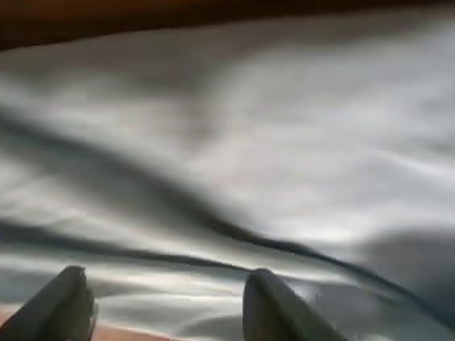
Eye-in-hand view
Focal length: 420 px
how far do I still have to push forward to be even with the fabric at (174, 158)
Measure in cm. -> 5.8 cm ahead.
